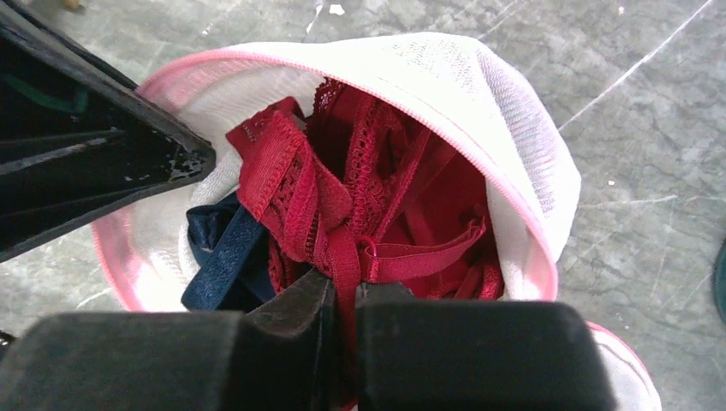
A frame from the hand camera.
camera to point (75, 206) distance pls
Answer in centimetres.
10.7 cm

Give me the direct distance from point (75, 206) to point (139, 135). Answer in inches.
1.1 in

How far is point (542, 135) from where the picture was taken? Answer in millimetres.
135 mm

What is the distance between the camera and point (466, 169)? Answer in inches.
5.0 in

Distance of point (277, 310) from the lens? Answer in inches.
3.1 in

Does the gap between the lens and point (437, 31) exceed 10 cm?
Yes

